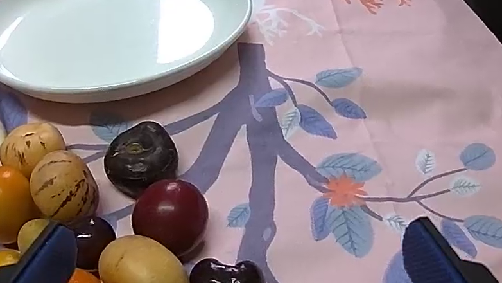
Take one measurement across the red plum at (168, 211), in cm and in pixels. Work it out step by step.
Actual span ≈ 3.7 cm
Edges: (140, 196), (205, 230)
Span in pixels = sqrt((205 - 140)^2 + (230 - 196)^2) = 73 px
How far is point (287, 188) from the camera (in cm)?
23.8
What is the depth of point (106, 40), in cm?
33.8
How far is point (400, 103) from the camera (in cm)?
29.7
